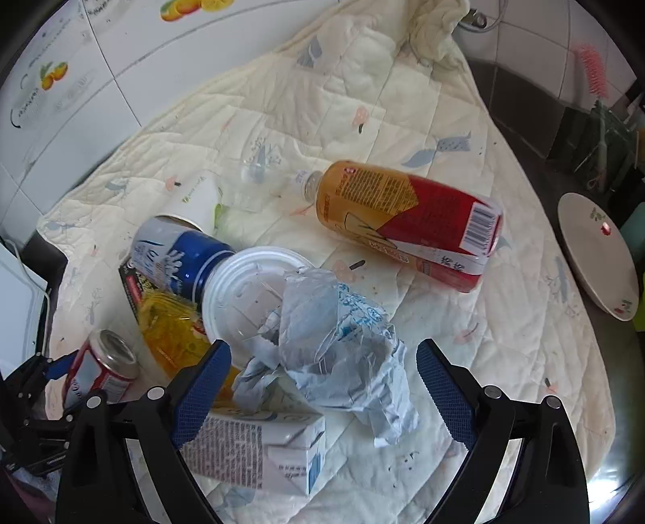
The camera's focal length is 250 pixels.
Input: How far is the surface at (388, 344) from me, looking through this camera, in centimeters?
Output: 12.7 cm
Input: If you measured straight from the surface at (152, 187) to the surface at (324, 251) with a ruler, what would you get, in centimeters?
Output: 29.4 cm
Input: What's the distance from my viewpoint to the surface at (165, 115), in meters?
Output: 0.234 m
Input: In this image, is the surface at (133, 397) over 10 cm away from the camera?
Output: Yep
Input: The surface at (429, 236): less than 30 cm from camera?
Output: Yep
